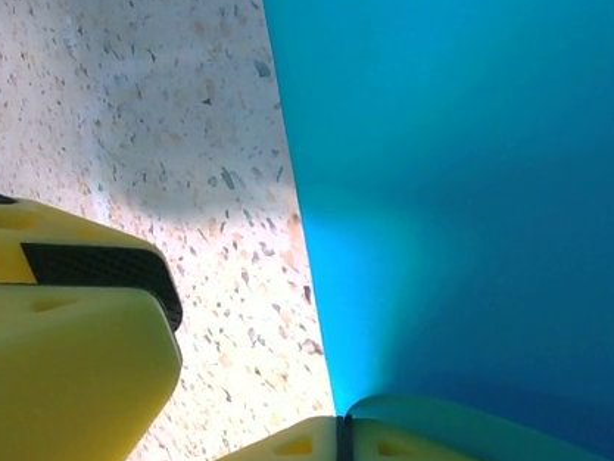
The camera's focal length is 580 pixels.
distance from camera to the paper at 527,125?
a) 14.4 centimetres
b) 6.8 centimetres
b
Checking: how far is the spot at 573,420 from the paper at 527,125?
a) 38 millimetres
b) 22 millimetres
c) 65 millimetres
a
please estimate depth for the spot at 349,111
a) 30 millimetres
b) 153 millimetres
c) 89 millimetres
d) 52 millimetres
c
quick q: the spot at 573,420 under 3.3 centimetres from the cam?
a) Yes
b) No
b
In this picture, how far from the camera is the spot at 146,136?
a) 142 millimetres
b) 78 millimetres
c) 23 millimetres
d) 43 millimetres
a
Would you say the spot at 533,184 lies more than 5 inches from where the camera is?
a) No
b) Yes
a
